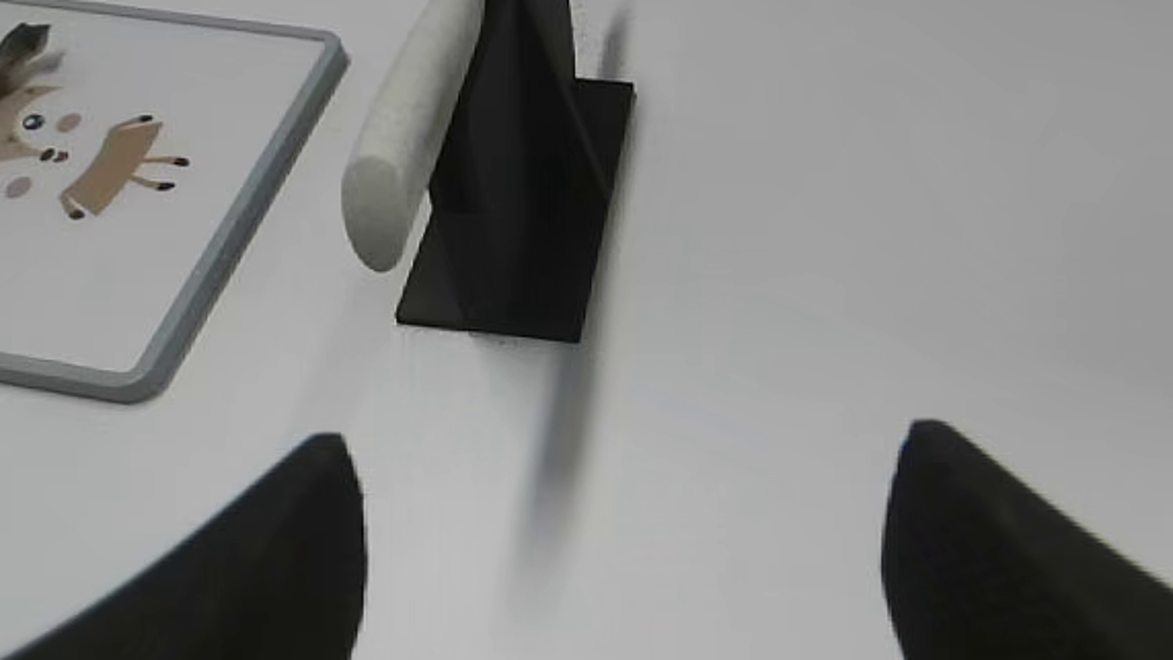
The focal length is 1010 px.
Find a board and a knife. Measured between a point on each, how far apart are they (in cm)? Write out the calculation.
Board: pixel (136, 161), depth ≈ 47.1 cm
Knife: pixel (405, 128), depth ≈ 27.9 cm
Offset across the image ≈ 16.9 cm
Depth offset = 47.1 - 27.9 = 19.2 cm
Distance = √(offset across the image² + depth offset²) = √(16.9² + 19.2²) = 25.6 cm
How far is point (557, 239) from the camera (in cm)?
43.6
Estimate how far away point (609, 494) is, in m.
0.369
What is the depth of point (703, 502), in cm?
36.7
